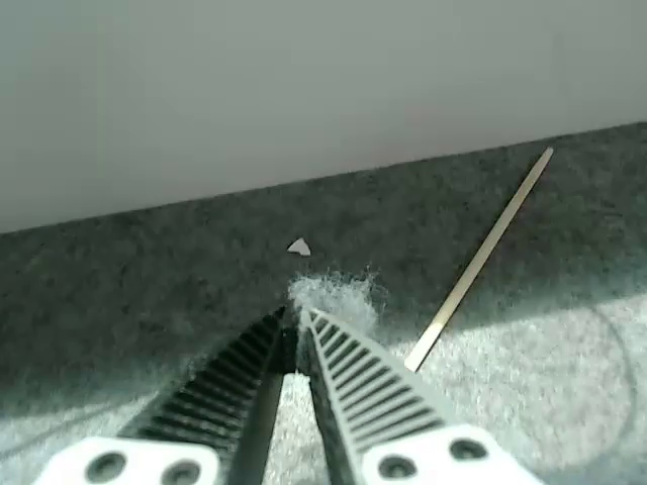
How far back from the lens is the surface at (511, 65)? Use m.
0.235m

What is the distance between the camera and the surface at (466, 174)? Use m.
0.259m

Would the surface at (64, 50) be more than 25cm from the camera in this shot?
No

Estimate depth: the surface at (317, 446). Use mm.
180mm

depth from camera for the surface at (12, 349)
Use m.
0.211m

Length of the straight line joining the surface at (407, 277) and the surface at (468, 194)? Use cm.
6.4cm

